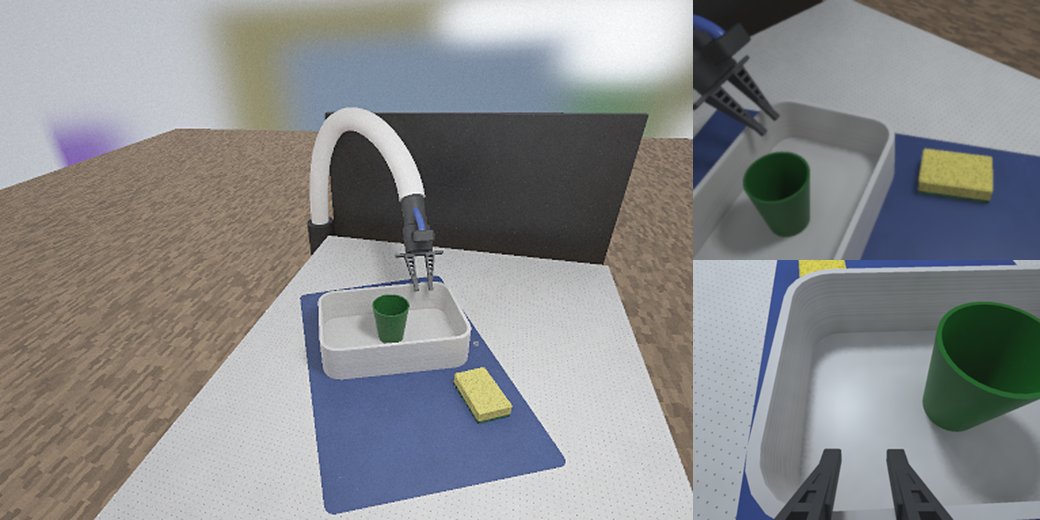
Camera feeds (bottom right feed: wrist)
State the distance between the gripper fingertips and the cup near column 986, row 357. The fingertips are 13.3 centimetres from the cup near column 986, row 357.
